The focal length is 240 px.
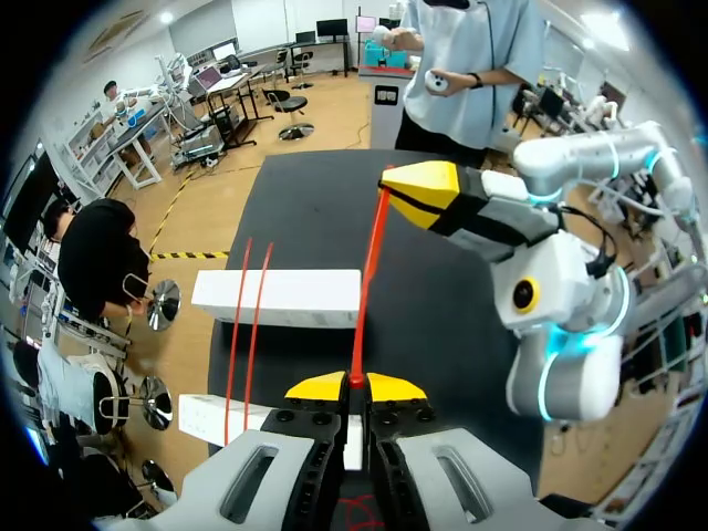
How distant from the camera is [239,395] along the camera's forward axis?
34.7cm

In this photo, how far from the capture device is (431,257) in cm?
47.9

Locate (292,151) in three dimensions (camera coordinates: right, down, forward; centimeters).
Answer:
(-62.0, -114.0, 191.1)

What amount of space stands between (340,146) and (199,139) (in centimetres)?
147.8

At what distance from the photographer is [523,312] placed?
14.1 cm

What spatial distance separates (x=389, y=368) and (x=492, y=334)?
8.58 inches

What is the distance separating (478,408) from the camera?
33.7 centimetres

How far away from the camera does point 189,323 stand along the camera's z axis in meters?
1.18

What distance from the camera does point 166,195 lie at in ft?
5.71

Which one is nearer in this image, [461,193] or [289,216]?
[461,193]

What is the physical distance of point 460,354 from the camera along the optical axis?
1.267 feet

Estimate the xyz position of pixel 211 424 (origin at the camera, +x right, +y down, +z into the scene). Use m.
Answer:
(-0.206, 0.211, 0.228)

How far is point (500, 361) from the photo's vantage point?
37.6 cm

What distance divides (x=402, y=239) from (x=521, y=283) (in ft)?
1.19

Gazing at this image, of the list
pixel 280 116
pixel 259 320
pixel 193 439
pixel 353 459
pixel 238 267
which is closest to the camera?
pixel 353 459

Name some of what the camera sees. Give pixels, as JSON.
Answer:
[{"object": "red tape", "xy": [367, 278]}]

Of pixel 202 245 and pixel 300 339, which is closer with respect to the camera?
pixel 300 339

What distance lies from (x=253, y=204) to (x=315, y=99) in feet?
9.78
